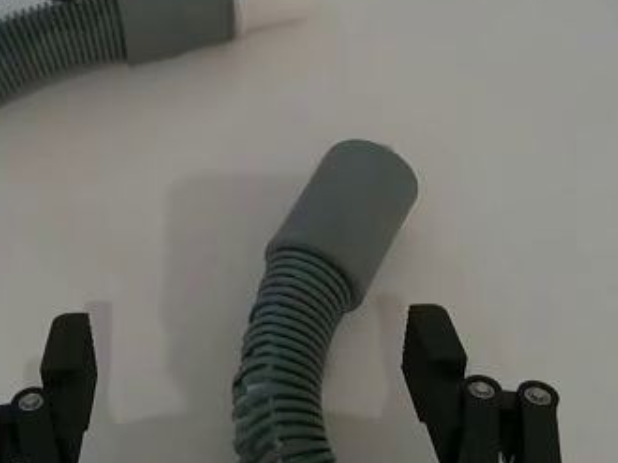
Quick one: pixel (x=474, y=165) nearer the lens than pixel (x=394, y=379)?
no
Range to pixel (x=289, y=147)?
236 millimetres
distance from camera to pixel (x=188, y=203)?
223 millimetres
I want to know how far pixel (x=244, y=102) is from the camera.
244 millimetres
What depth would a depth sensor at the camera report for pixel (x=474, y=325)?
206 millimetres
